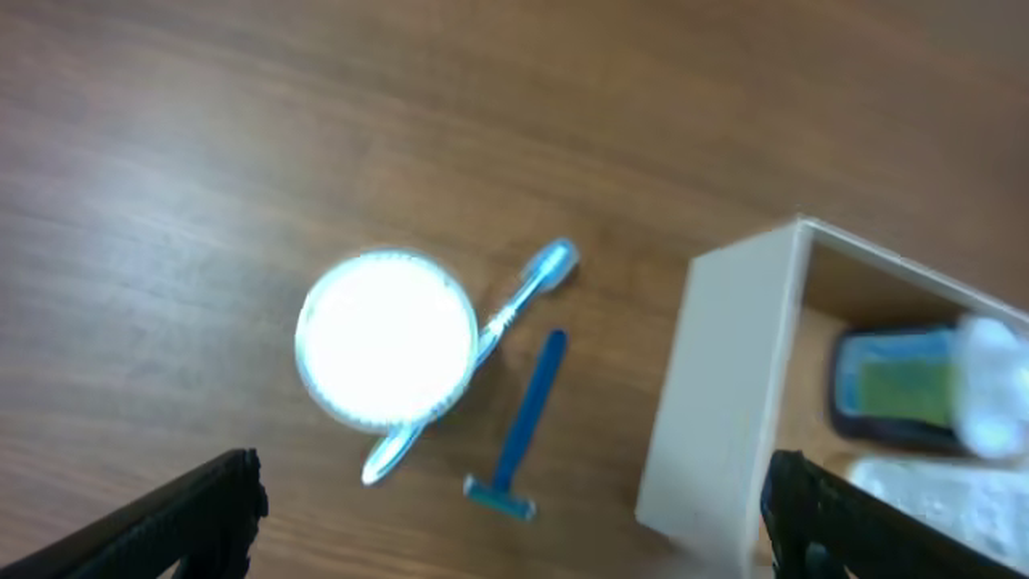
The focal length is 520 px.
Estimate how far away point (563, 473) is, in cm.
32.6
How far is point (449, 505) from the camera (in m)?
0.31
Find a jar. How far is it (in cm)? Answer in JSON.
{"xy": [388, 341], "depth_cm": 23.4}
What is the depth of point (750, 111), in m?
0.41
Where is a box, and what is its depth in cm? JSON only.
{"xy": [722, 404], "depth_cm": 28.6}
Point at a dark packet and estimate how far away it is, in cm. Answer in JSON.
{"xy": [888, 386], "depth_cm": 33.2}
